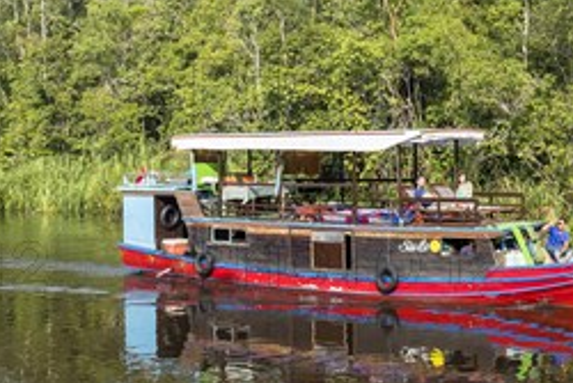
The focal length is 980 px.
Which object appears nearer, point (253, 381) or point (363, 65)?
point (253, 381)

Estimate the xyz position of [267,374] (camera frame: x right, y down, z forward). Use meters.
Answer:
(-0.29, 2.95, 16.14)

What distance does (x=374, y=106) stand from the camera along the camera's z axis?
36.1 metres

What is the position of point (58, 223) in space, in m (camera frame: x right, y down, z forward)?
(-8.91, 1.23, 40.43)

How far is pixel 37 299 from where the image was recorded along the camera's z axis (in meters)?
23.3

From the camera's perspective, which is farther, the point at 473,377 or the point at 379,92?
the point at 379,92

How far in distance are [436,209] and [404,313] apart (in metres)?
2.34

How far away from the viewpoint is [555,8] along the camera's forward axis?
3074 centimetres

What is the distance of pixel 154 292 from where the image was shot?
24112 mm

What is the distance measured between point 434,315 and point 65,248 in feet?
50.3

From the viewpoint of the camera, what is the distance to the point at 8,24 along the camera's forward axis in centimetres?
6183

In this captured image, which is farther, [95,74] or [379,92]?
[95,74]

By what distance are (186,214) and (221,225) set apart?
4.84 feet

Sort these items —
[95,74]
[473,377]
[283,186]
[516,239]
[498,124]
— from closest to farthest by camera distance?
[473,377] < [516,239] < [283,186] < [498,124] < [95,74]

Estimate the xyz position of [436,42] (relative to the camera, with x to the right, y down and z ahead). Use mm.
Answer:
(5213, -5188, 33551)

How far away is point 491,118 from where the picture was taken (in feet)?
107

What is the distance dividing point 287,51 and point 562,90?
42.2ft

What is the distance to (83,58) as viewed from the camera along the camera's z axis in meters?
53.3

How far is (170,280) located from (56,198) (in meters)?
22.1

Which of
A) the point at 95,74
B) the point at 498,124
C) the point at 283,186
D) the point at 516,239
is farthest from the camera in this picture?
the point at 95,74

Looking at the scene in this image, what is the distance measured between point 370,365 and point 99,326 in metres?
6.35

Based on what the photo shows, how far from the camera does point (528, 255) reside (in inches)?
797

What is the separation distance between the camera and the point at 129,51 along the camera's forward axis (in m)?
52.0
